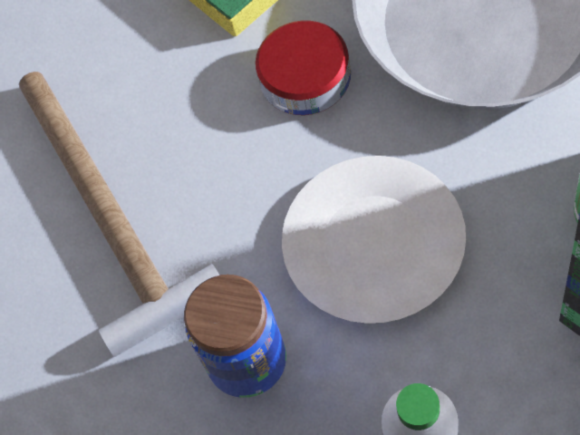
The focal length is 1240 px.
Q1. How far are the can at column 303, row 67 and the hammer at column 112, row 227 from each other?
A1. The distance is about 22.2 centimetres.

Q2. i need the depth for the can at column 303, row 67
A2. Roughly 110.6 centimetres from the viewpoint.

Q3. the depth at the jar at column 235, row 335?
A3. The jar at column 235, row 335 sits about 91.9 centimetres away.

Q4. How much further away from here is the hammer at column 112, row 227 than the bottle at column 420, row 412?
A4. It's 22.0 centimetres deeper.

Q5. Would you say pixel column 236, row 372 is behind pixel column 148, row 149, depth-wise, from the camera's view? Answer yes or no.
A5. No.

